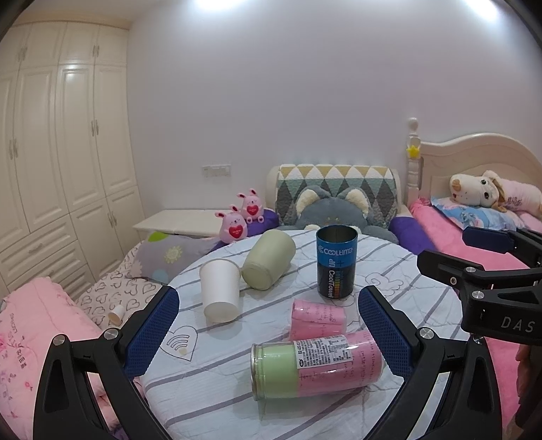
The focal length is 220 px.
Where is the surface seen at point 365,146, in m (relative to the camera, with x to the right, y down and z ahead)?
(0.551, -0.427, 1.132)

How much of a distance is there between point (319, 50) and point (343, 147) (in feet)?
2.06

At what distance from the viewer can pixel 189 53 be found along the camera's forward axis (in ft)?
3.92

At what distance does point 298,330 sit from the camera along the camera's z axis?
22.2cm

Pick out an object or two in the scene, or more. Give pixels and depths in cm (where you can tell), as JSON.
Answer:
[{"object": "pale green cup", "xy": [268, 263], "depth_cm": 36.3}, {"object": "pink cup", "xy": [318, 321], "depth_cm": 22.8}, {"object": "striped quilted cloth", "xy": [237, 398], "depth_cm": 17.9}, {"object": "white paper cup", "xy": [220, 289], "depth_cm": 30.1}, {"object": "clear pink-and-green cup", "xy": [316, 370]}]

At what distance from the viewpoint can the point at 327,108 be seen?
3.667 feet

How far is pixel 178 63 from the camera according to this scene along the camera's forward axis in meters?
1.25

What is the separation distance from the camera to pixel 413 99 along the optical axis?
912 millimetres

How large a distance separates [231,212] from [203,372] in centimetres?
67.4

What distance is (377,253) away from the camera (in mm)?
443

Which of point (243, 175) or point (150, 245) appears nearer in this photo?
point (150, 245)

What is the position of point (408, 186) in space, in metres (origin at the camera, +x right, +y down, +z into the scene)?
(0.819, -0.206, 1.098)

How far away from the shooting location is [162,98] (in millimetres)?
1402

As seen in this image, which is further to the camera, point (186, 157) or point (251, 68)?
point (186, 157)

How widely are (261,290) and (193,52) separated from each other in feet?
5.56

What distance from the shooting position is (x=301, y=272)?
41.2 cm

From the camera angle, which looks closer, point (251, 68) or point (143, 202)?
point (251, 68)

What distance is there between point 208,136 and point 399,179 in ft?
4.14
